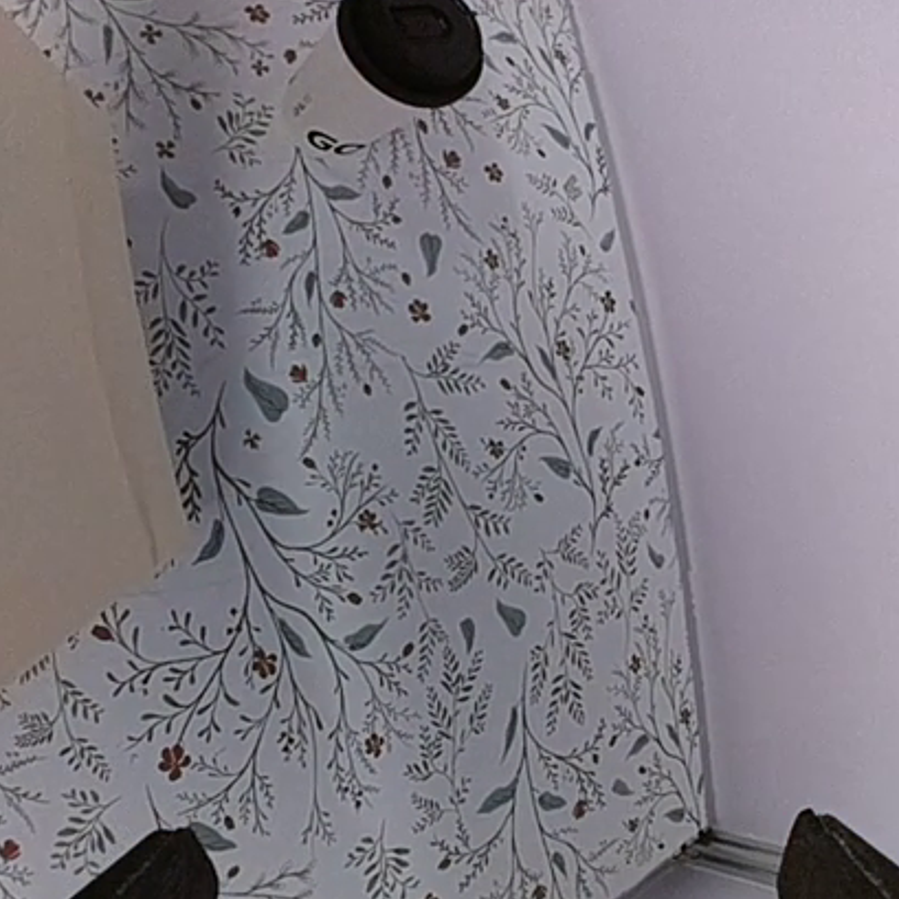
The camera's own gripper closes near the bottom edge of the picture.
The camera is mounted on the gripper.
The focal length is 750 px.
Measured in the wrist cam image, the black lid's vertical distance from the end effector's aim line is 157mm up.
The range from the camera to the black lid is 340mm.
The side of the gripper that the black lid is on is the left.
